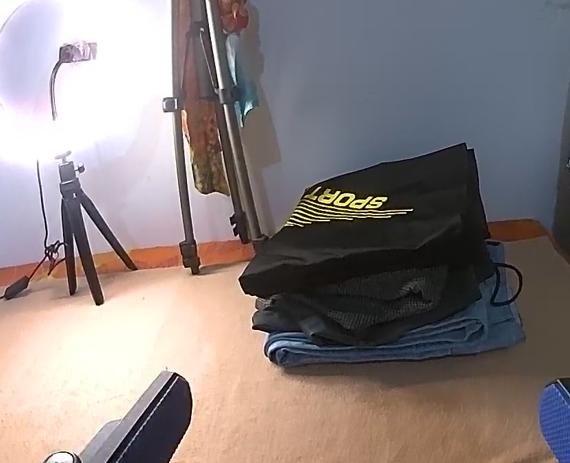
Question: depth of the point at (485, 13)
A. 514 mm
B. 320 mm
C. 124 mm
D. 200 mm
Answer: A.

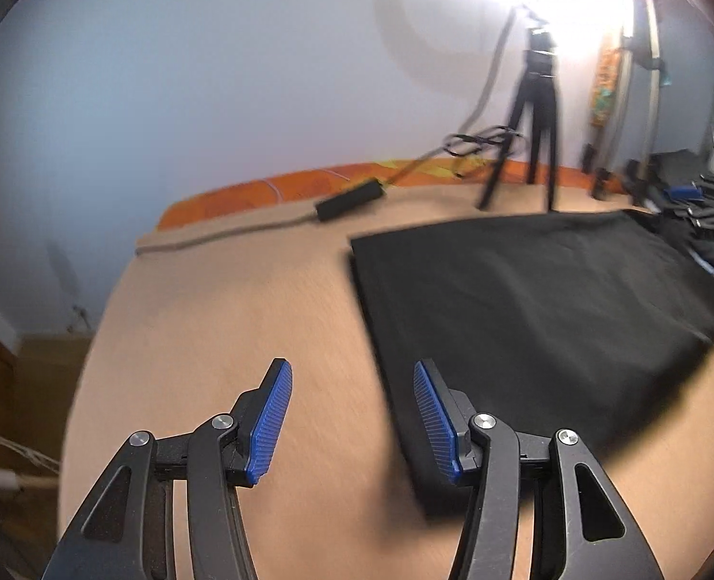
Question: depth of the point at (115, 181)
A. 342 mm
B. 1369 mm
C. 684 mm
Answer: A.

